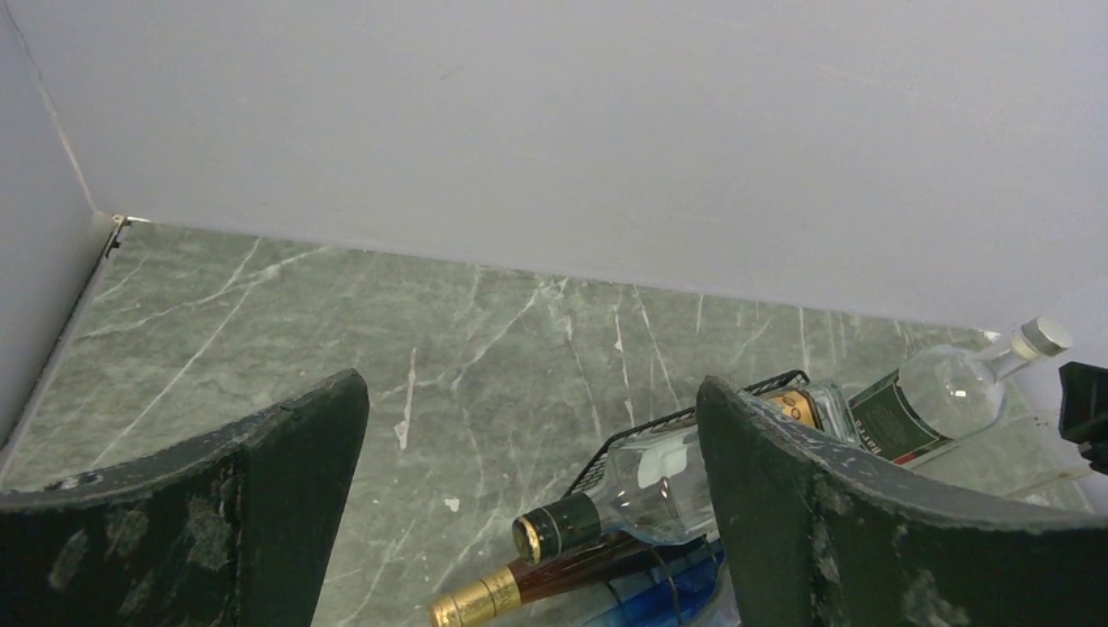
Width of the black cap at (555, 528) please.
Around 1.1 in.
Distance of the silver cap at (1048, 336) from the lens?
Around 18.1 in.
What is the real-world size of the black cap at (555, 528) at its longest?
Around 2.0 in.
Tell me how far into the scene the black cap at (555, 528) sits, measured from the camera.
Around 12.7 in.
